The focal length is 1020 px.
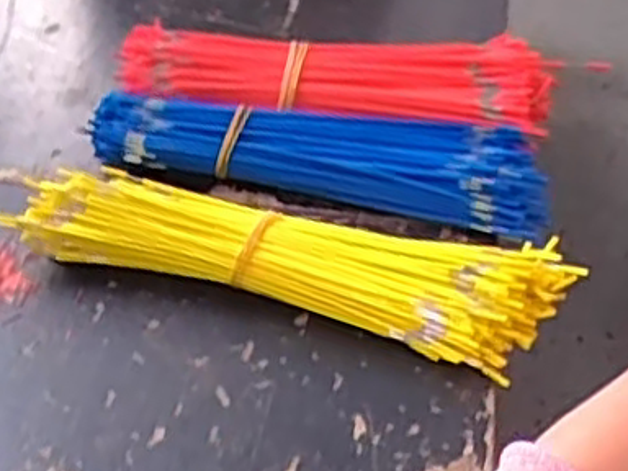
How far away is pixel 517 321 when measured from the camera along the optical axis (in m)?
0.460

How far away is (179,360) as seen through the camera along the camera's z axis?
1.525ft

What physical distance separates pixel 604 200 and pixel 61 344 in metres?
1.038

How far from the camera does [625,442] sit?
0.924 feet

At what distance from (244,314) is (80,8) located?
34.0 centimetres

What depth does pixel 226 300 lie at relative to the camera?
493 mm

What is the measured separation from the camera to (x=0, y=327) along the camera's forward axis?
19.09 inches

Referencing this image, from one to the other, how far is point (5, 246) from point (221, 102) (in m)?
0.148

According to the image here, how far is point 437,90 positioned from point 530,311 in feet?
0.552

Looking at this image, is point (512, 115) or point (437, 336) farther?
point (512, 115)

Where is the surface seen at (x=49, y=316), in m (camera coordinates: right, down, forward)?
(-0.128, 0.039, 0.490)

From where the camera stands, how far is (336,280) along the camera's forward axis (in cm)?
47.0

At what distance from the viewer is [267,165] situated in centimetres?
54.9

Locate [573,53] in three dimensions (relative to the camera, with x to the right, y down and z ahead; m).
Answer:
(0.441, -0.310, 1.753)

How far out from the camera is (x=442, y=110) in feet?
1.876

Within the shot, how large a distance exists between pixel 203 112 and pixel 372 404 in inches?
8.34

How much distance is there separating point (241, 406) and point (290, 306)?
0.208 ft

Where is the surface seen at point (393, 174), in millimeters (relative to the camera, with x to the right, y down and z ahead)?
(42, -32, 538)

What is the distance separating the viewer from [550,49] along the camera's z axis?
5.775 ft
